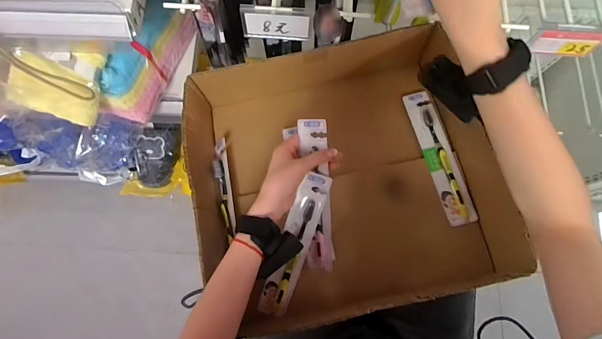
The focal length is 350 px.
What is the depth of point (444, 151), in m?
0.571
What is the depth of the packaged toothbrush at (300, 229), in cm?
51.5
